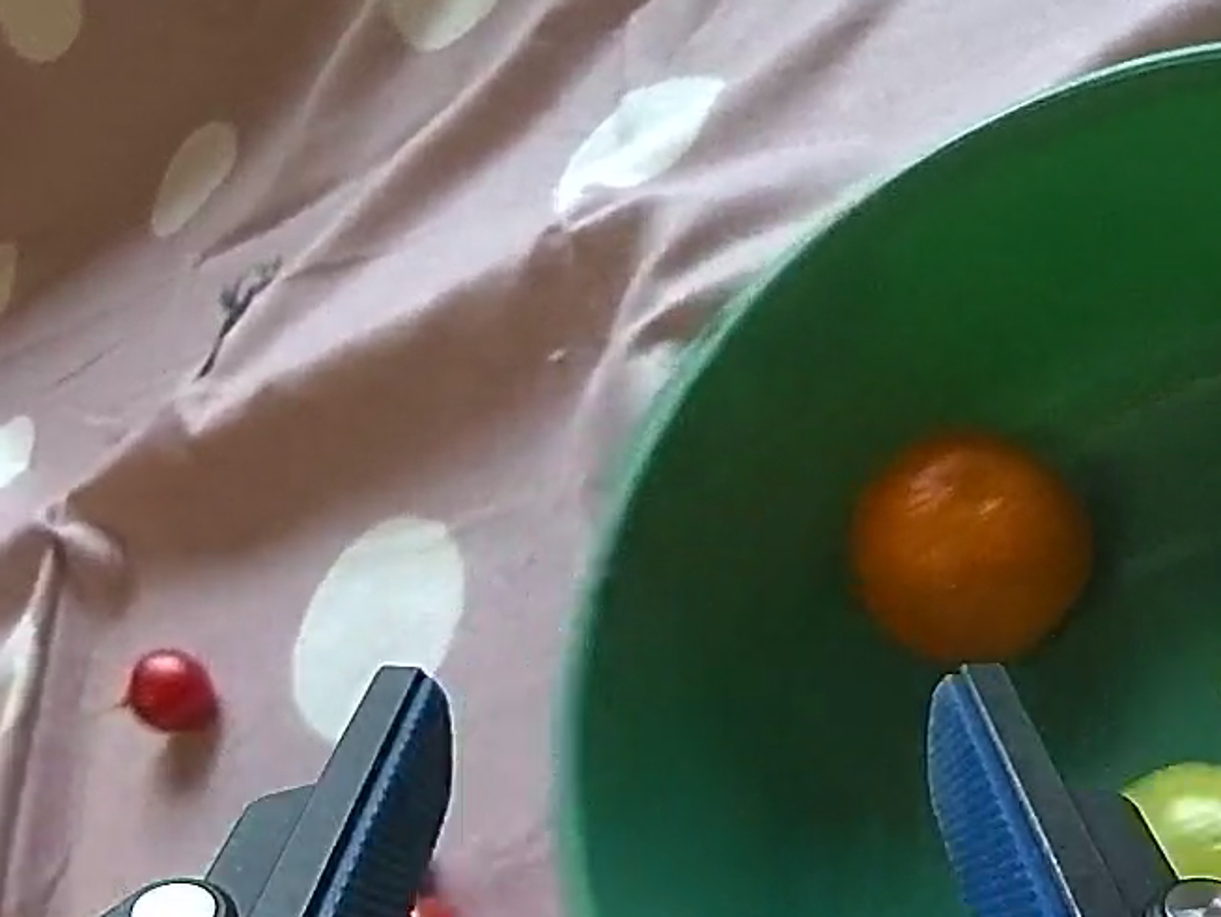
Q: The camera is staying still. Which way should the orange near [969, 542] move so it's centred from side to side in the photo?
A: left
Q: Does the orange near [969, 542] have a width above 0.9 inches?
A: yes
